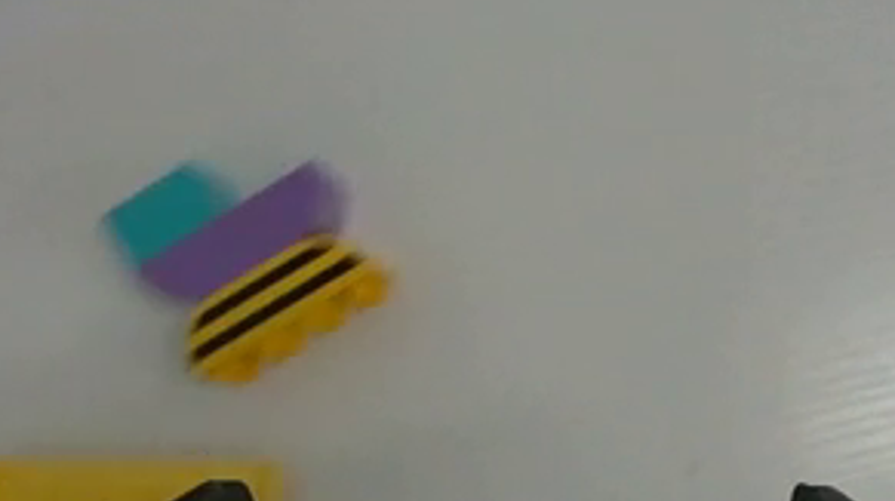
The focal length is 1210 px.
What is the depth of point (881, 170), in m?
0.369
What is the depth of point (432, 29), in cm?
38.1
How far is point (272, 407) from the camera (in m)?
0.382
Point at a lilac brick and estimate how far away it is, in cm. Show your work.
Position in the image: (302, 204)
Opposite edges: (165, 290), (339, 185)
Apparent span = √((339 − 165)² + (290 − 185)²) = 203 px
Actual span ≈ 6.0 cm
Distance = focal length × actual span / apparent span = 1210 × 6.0 / 203 = 35.8 cm
